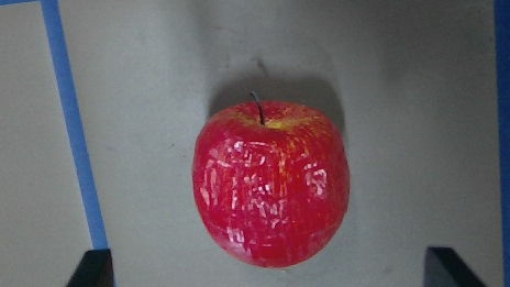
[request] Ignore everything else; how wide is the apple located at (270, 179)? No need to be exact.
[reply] That'd be about 7 centimeters.
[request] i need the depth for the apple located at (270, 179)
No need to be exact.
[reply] Somewhere near 22 centimeters.
